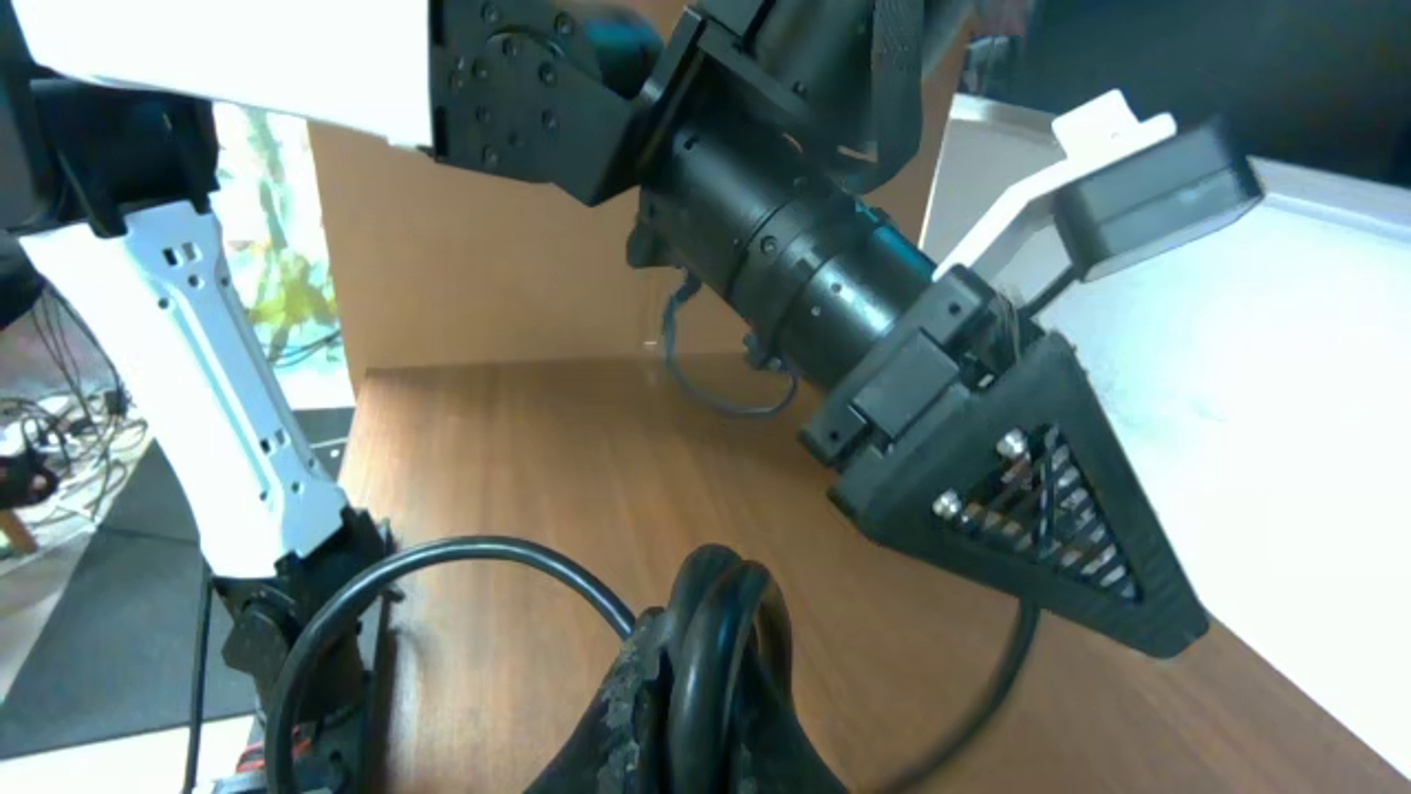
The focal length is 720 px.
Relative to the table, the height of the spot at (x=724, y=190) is 16.3 inches.
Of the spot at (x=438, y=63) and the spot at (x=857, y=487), the spot at (x=857, y=487) is lower.
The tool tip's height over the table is 15.3 inches.
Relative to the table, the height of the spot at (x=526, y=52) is 17.6 inches.
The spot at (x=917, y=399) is 15.1 inches above the table.
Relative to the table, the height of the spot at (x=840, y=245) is 16.0 inches.
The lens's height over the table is 18.3 inches.
